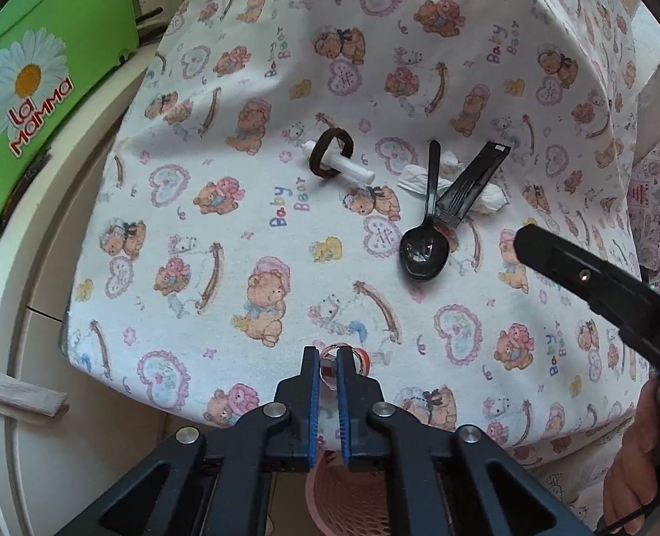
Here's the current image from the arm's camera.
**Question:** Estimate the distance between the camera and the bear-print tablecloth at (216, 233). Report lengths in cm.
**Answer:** Roughly 15.8 cm.

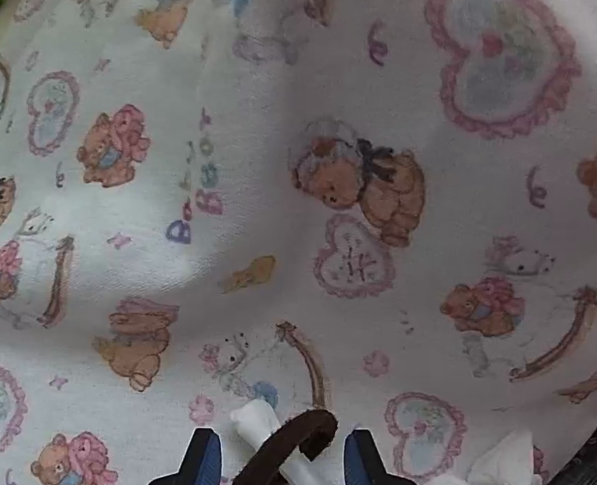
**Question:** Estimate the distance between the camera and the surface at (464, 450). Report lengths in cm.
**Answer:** Roughly 14.0 cm.

